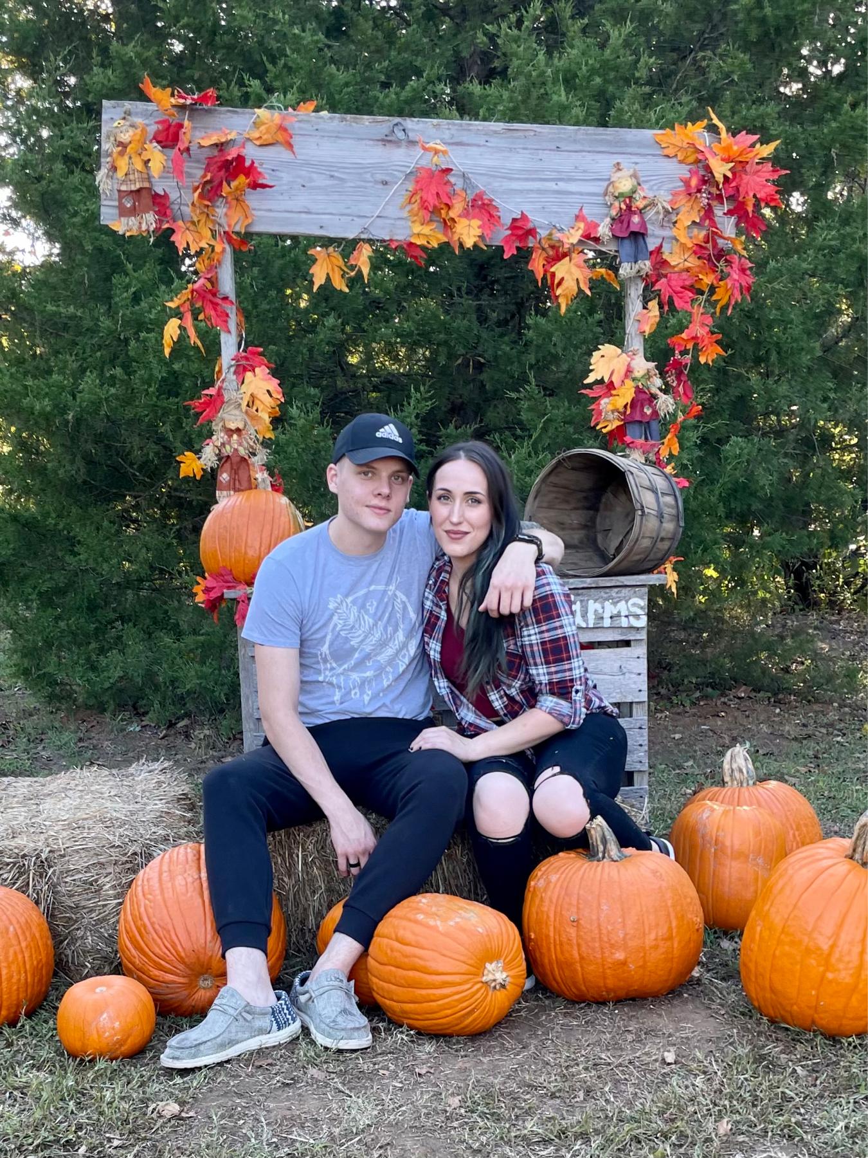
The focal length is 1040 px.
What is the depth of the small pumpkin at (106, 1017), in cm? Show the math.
Opposite edges: (57, 1017), (156, 1017)
Real size ≈ 21.4 cm
Apparent size = 156 − 57 = 99 px
Distance from the camera = focal length × real size ÷ apparent size = 1040 × 21.4 ÷ 99 = 224.8 cm
